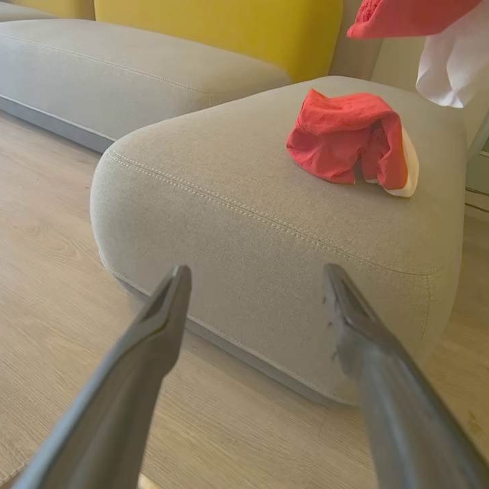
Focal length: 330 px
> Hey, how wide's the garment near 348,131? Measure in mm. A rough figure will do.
156 mm
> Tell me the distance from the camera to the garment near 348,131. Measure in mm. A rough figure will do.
406 mm
